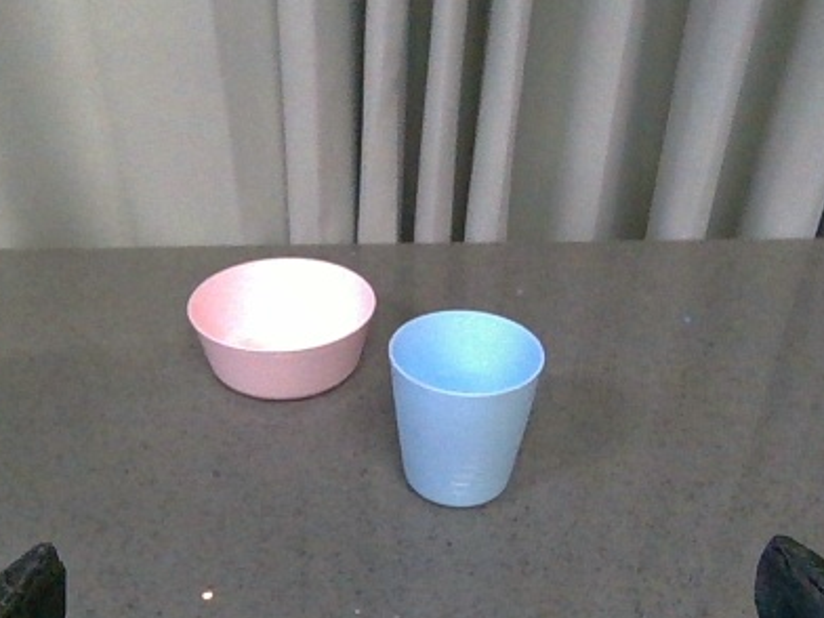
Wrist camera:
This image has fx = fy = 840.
How wide does the hand have to open to take the cup @ 467,366 in m? Leave out the unit.
0.065
